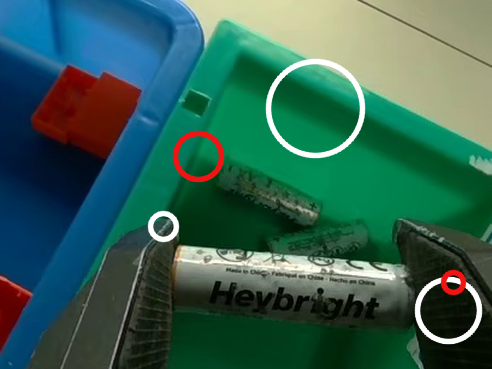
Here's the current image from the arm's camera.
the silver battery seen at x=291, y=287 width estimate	13mm.
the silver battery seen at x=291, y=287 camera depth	93mm.
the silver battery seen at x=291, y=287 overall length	47mm.
